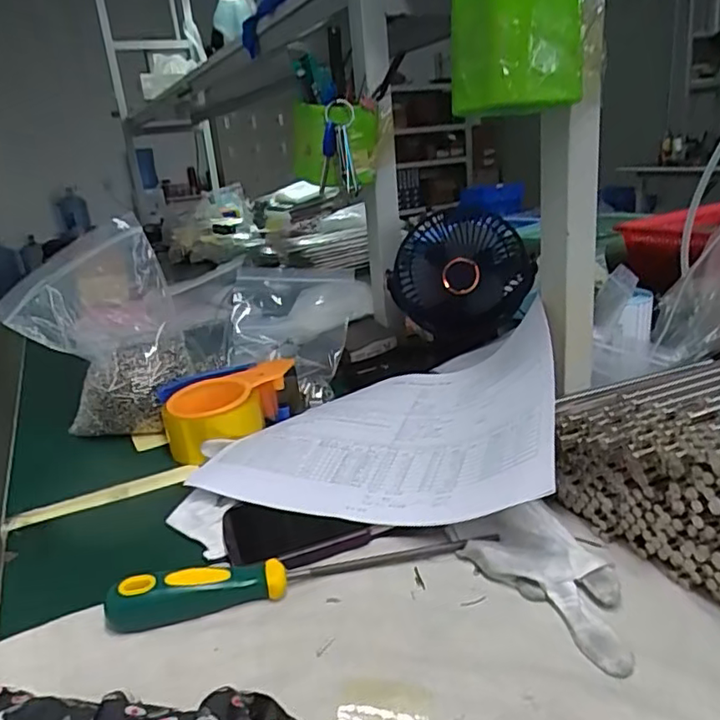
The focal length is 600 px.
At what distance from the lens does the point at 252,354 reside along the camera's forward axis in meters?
0.724

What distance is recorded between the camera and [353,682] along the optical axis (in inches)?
12.50

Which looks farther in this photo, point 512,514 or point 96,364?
point 96,364

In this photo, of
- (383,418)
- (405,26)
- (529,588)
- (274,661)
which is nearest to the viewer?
(274,661)

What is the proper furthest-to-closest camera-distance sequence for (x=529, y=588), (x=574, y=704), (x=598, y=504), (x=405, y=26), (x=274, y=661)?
(x=405, y=26), (x=598, y=504), (x=529, y=588), (x=274, y=661), (x=574, y=704)

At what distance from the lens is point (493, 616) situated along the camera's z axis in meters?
0.356

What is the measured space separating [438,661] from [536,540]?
0.383 ft

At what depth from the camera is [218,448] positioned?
0.530 meters

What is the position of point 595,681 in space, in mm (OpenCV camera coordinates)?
(122, 165, 310)

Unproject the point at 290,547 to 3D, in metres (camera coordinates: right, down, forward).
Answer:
(-0.048, 0.128, 0.412)

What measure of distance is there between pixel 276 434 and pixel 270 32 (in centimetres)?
73.9

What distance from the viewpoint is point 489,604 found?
0.364 meters

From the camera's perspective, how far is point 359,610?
0.366 m

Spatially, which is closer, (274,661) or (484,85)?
(274,661)

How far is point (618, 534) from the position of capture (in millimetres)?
407

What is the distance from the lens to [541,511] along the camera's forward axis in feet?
1.382

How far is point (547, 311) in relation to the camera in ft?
1.571

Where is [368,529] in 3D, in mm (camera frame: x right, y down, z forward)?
(6, 118, 421)

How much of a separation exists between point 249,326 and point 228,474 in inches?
11.41

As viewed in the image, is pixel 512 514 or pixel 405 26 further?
pixel 405 26

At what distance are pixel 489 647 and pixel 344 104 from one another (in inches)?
19.94

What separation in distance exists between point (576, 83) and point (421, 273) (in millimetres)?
307

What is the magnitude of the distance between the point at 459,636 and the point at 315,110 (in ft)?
1.666
